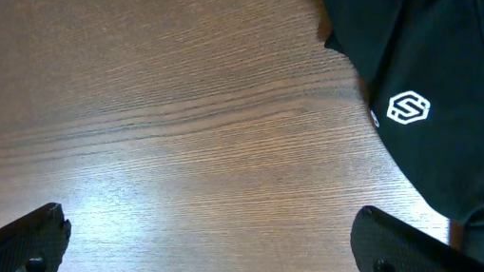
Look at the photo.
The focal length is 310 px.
Q: Is it a move to the right to line the TCP up with the white logo located at [409, 105]?
(A) Yes
(B) No
A: (A)
Q: How far does the hand have to reach forward to get level with the white logo located at [409, 105]?
(A) 0.173 m
(B) 0.101 m
A: (B)
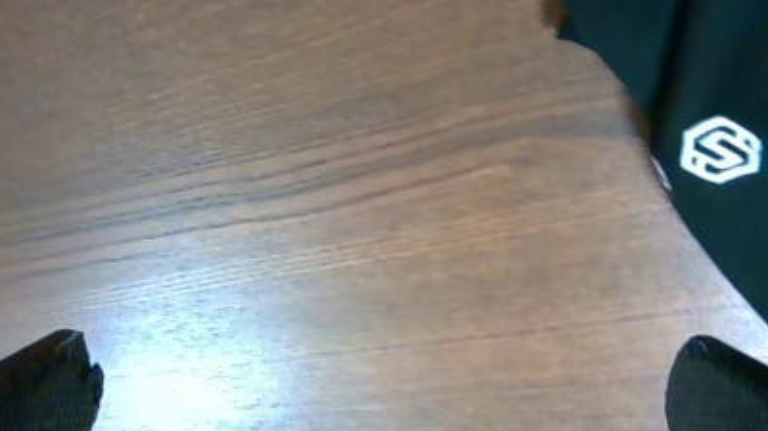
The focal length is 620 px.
Q: Is it a move to the right to line the TCP up with the white logo located at [721, 150]?
(A) Yes
(B) No
A: (A)
Q: How far does the hand have to reach forward to get level with the white logo located at [721, 150]?
(A) 0.192 m
(B) 0.105 m
A: (B)
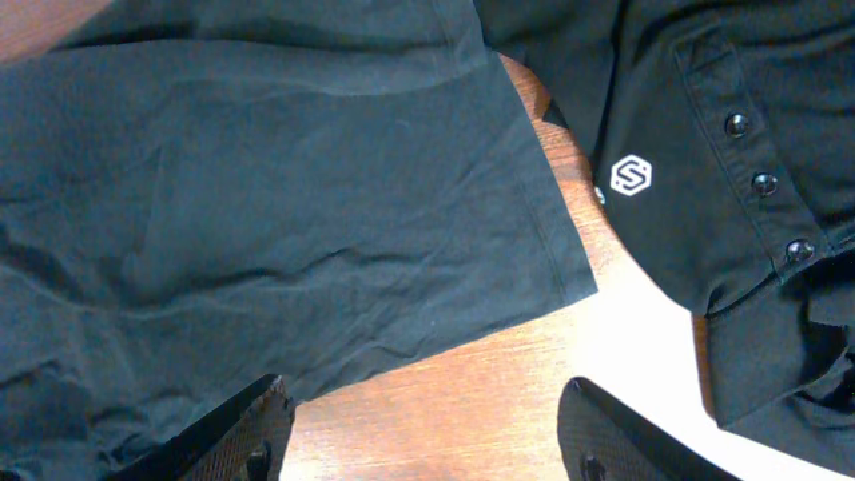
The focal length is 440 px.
Q: Is it a move to the right to line the TCP up with the black shirt located at [702, 87]?
(A) No
(B) Yes
A: (B)
Q: How far does the hand have to reach forward to get level with the white logo located at [633, 169]?
(A) 0.257 m
(B) 0.178 m
(C) 0.371 m
(D) 0.123 m
A: (B)
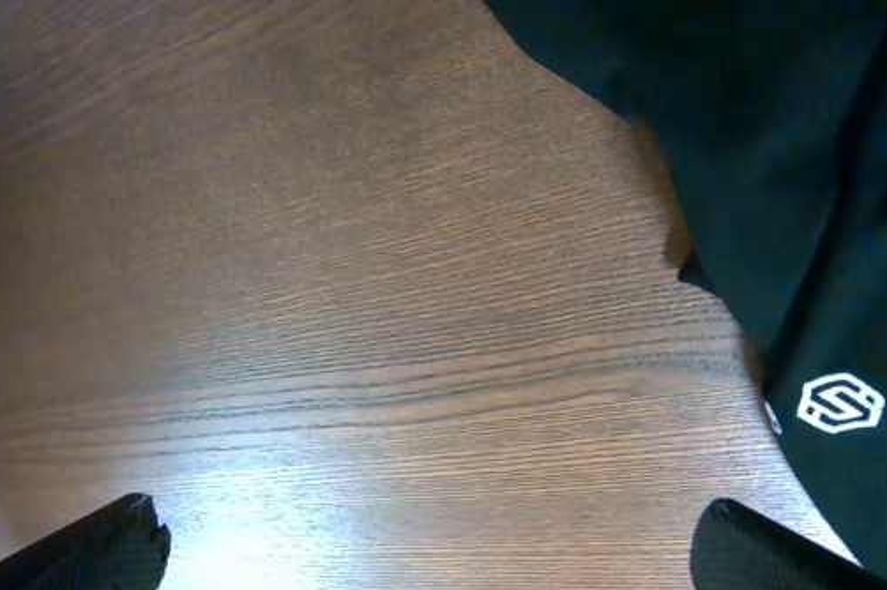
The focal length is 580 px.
Q: Is it a move to the right to line the TCP up with the white logo located at [843, 403]?
(A) No
(B) Yes
A: (B)
Q: How far does the hand have to reach forward to get level with the white logo located at [843, 403]?
(A) 0.083 m
(B) 0.154 m
A: (A)
